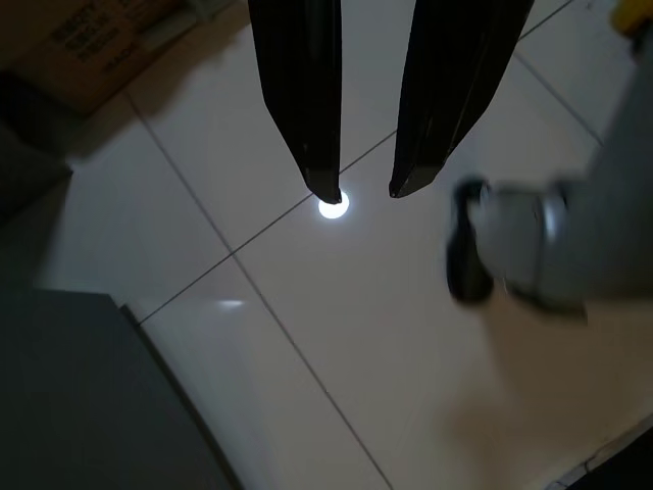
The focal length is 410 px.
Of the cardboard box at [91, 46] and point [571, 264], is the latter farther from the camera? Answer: nope
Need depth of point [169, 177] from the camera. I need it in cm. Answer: Roughly 70.3 cm from the viewpoint.
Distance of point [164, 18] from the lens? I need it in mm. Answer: That's 620 mm.
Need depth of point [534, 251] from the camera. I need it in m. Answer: Maybe 0.260 m.
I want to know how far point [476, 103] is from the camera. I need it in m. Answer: About 0.073 m from the camera.
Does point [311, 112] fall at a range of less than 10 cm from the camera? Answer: yep
